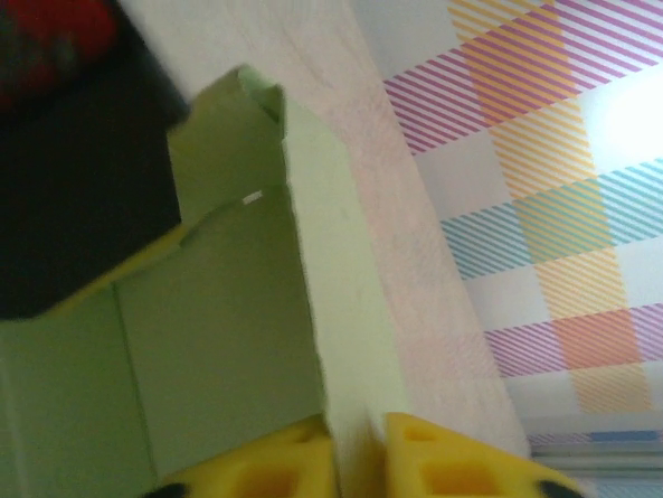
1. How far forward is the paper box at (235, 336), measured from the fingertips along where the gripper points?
Approx. 4.4 cm.
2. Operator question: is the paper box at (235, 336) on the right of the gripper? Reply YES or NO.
NO
